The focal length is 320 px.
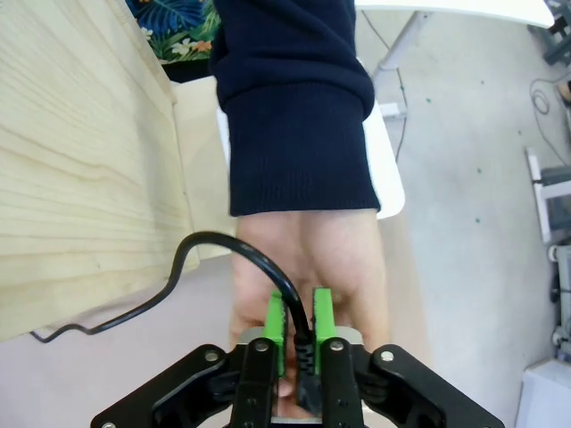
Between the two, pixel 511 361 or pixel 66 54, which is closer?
pixel 66 54

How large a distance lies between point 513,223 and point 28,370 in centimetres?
187.1

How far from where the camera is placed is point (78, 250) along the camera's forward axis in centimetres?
10.5

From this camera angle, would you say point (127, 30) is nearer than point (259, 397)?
No

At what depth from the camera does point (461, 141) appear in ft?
4.513

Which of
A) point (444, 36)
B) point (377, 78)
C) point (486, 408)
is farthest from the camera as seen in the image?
point (444, 36)

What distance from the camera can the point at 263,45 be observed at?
0.544ft

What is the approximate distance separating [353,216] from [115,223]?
123 millimetres

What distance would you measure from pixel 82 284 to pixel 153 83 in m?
0.214

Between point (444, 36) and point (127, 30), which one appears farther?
point (444, 36)

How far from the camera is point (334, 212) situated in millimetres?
169

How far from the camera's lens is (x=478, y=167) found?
1372 mm

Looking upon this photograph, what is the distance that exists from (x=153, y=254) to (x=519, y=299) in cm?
176.8

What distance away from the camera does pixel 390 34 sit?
1398mm

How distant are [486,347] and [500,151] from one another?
3.279 ft

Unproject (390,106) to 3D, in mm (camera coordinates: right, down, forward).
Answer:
(467, -514, 1339)

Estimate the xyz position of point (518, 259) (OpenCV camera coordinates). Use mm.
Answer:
(1192, 199, 1351)

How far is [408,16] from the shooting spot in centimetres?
142.0

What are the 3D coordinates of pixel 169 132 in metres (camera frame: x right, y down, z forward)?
(-0.113, -0.085, 0.290)

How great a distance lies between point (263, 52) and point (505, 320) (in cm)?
171.9

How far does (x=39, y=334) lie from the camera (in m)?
0.350

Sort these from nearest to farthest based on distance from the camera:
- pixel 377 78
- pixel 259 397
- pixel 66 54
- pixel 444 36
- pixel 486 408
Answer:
pixel 259 397, pixel 66 54, pixel 377 78, pixel 486 408, pixel 444 36

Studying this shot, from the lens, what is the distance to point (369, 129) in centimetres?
34.2
